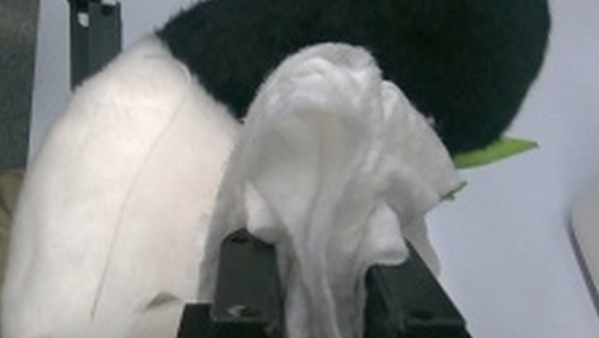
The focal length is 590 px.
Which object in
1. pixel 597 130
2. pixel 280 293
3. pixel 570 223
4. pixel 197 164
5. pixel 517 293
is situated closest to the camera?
pixel 280 293

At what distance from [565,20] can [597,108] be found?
11.0 centimetres

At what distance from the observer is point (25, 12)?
56.67 inches

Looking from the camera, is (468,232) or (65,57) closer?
(468,232)

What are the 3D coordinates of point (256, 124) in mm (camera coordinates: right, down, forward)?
(-7, -7, 89)

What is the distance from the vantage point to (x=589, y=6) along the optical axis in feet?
1.859

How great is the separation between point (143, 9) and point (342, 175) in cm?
41.6

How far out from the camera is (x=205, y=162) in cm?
12.8

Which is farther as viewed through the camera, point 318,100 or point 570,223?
point 570,223

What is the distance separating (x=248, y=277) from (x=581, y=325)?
0.327 meters

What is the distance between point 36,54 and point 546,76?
391 mm

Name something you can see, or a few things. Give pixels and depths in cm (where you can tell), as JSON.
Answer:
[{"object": "plush toy", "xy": [98, 215]}, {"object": "wipe", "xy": [329, 148], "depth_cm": 8.8}]

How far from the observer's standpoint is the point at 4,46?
1.351 meters

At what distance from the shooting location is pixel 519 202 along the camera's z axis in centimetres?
40.0

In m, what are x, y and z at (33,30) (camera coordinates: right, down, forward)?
(-0.644, -0.334, 1.399)

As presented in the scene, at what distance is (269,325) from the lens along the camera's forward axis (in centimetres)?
7.1

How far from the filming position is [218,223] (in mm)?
95

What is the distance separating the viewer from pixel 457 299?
344 mm
